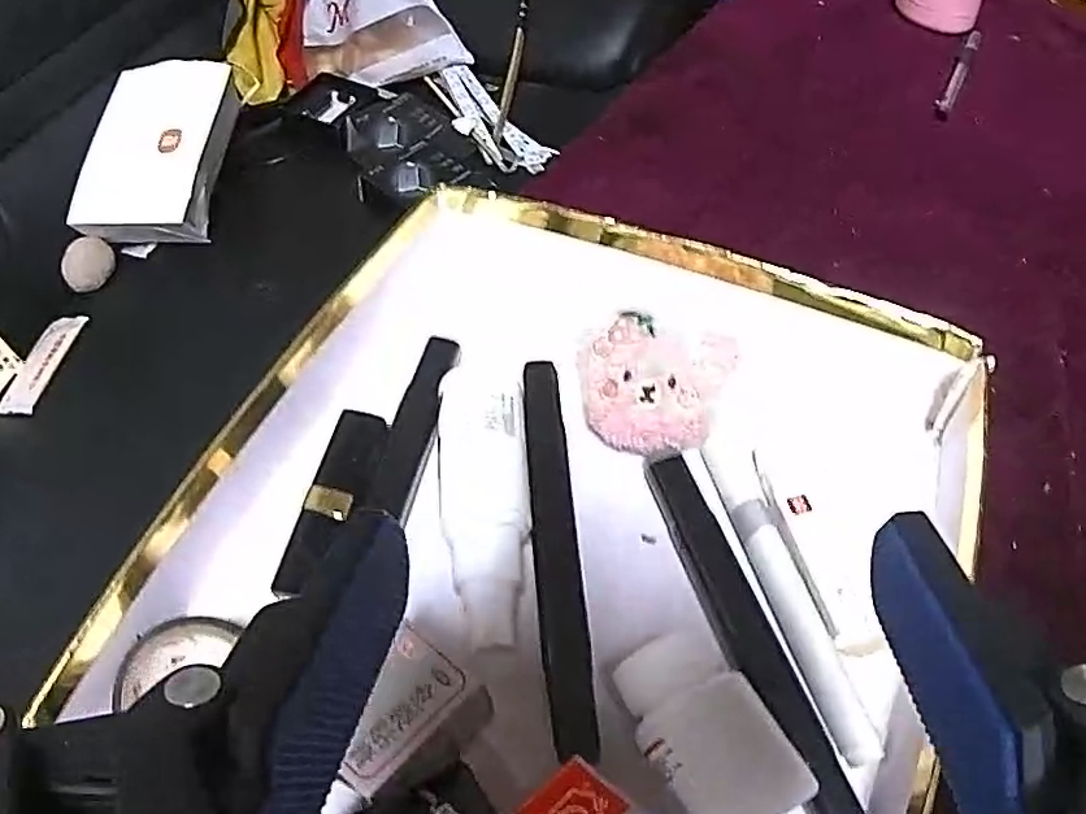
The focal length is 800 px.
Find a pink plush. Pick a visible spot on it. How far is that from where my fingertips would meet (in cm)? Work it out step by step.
Where the fingertips would meet: pixel (639, 518), depth: about 13.1 cm
Pink plush: pixel (656, 392), depth: about 27.3 cm
Forward = object depth - fingertip depth = 27.3 - 13.1 = 14.2 cm
Right of the fingertips: about 0.6 cm
Down from the fingertips: about -0.6 cm
Straight-line distance = sqrt(forward^2 + right^2 + down^2) = sqrt(14.2^2 + 0.6^2 + (-0.6)^2) = 14.2 cm
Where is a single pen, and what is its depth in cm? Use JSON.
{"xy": [958, 70], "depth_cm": 50.8}
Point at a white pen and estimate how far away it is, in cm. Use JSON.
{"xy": [782, 582], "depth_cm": 24.5}
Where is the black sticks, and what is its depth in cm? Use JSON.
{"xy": [555, 555], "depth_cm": 24.3}
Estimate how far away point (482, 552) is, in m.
0.23
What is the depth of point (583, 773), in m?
0.18
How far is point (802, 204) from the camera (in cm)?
39.8
